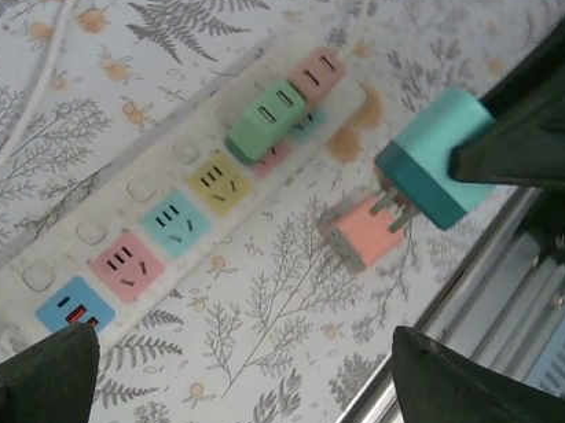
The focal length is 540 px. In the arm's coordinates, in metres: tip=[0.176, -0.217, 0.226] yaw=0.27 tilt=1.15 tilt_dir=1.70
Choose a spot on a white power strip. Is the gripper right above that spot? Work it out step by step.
White power strip: pixel (175, 219)
Where the gripper would land: (144, 378)
Error right in the picture ≈ 0.010 m
Error up in the picture ≈ 0.100 m
Picture right, in the arm's axes = (cos(yaw), sin(yaw)) = (cos(0.27), sin(0.27)) = (0.964, 0.267)
Picture up, in the arm's axes = (-sin(yaw), cos(yaw)) = (-0.267, 0.964)
Move = error right · picture right + error up · picture up = 0.010 · (0.964, 0.267) + 0.100 · (-0.267, 0.964) = (-0.017, 0.099) m
New position = tip + move = (0.176, -0.217) + (-0.017, 0.099) = (0.159, -0.118) m
Distance to move = √((-0.017)² + 0.099²) = 0.100 m
Lined up (within 0.02 m)? 0.100 ≥ 0.02, so no
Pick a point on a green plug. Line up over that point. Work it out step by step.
Green plug: pixel (271, 122)
Where the gripper would land: (144, 378)
Error right in the picture ≈ 0.060 m
Error up in the picture ≈ 0.152 m
Picture right, in the arm's axes = (cos(yaw), sin(yaw)) = (cos(0.27), sin(0.27)) = (0.964, 0.267)
Picture up, in the arm's axes = (-sin(yaw), cos(yaw)) = (-0.267, 0.964)
Move = error right · picture right + error up · picture up = 0.060 · (0.964, 0.267) + 0.152 · (-0.267, 0.964) = (0.017, 0.163) m
New position = tip + move = (0.176, -0.217) + (0.017, 0.163) = (0.193, -0.054) m
Distance to move = √(0.017² + 0.163²) = 0.164 m
Lined up already (within 0.02 m)? 0.164 ≥ 0.02, so no
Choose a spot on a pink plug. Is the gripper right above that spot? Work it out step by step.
Pink plug: pixel (323, 72)
Where the gripper would land: (144, 378)
Error right in the picture ≈ 0.095 m
Error up in the picture ≈ 0.193 m
Picture right, in the arm's axes = (cos(yaw), sin(yaw)) = (cos(0.27), sin(0.27)) = (0.964, 0.267)
Picture up, in the arm's axes = (-sin(yaw), cos(yaw)) = (-0.267, 0.964)
Move = error right · picture right + error up · picture up = 0.095 · (0.964, 0.267) + 0.193 · (-0.267, 0.964) = (0.040, 0.211) m
New position = tip + move = (0.176, -0.217) + (0.040, 0.211) = (0.216, -0.006) m
Distance to move = √(0.040² + 0.211²) = 0.215 m
Lined up (within 0.02 m)? 0.215 ≥ 0.02, so no
